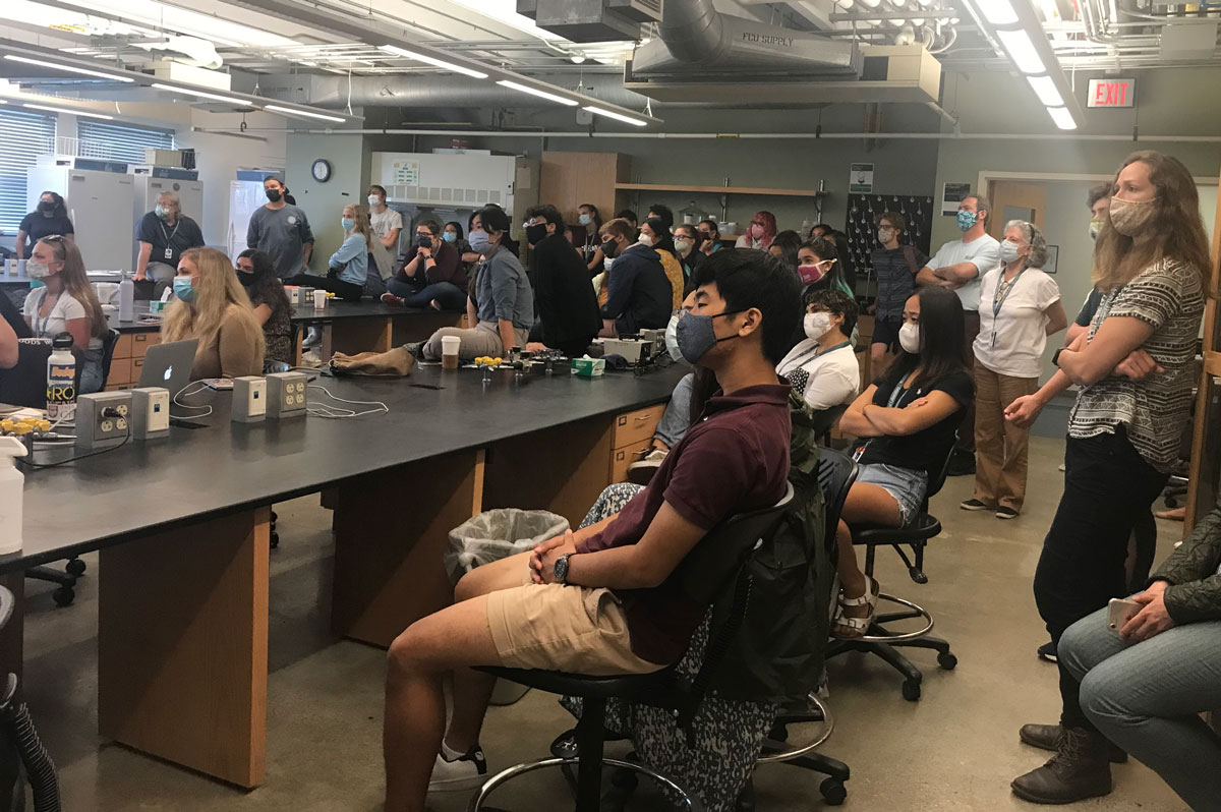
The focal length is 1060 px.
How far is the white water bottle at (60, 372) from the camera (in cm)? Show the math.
Endpoints: (62, 332), (61, 421)
True size ≈ 26.1 cm
Apparent size = √((62 − 61)² + (421 − 332)²) = 89 px
Distance from the camera = focal length × true size ÷ apparent size = 1060 × 26.1 ÷ 89 = 310.9 cm
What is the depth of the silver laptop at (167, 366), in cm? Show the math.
Endpoints: (188, 339), (173, 399)
True size ≈ 20.1 cm
Apparent size = √((188 − 173)² + (399 − 339)²) = 62 px
Distance from the camera = focal length × true size ÷ apparent size = 1060 × 20.1 ÷ 62 = 343.6 cm
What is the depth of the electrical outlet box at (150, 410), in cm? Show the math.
Endpoints: (149, 387), (149, 439)
True size ≈ 14.0 cm
Apparent size = 439 − 387 = 52 px
Distance from the camera = focal length × true size ÷ apparent size = 1060 × 14.0 ÷ 52 = 285.4 cm
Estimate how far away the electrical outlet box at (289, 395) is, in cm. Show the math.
Endpoints: (286, 372), (286, 418)
True size ≈ 14.3 cm
Apparent size = 418 − 372 = 46 px
Distance from the camera = focal length × true size ÷ apparent size = 1060 × 14.3 ÷ 46 = 329.5 cm
